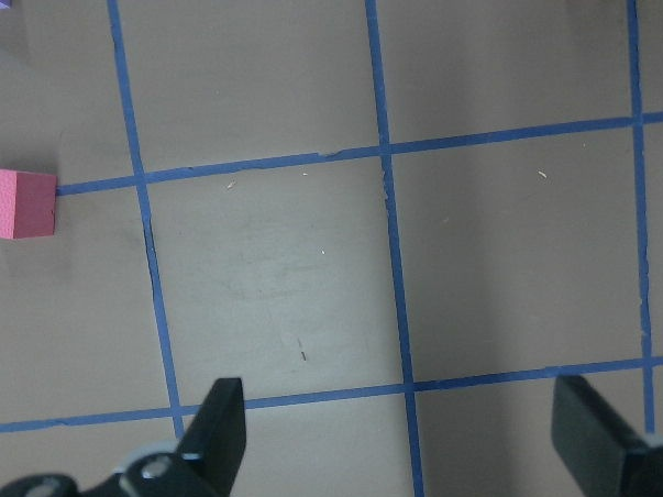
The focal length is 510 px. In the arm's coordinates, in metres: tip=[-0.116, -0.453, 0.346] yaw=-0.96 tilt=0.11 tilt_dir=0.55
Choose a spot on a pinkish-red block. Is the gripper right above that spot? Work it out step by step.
Pinkish-red block: pixel (28, 192)
Where the gripper would land: (378, 265)
Error right in the image: about -0.317 m
Error up in the image: about 0.075 m
Image right, in the arm's axes = (cos(yaw), sin(yaw)) = (cos(-0.96), sin(-0.96)) = (0.574, -0.819)
Image up, in the arm's axes = (-sin(yaw), cos(yaw)) = (0.819, 0.574)
Move = error right * image right + error up * image up = -0.317 * (0.574, -0.819) + 0.075 * (0.819, 0.574) = (-0.121, 0.303) m
Target = tip + move = (-0.116, -0.453) + (-0.121, 0.303) = (-0.237, -0.150) m
Distance to move = sqrt((-0.121)^2 + 0.303^2) = 0.326 m
Lined up (within 0.02 m)? 0.326 >= 0.02, so no
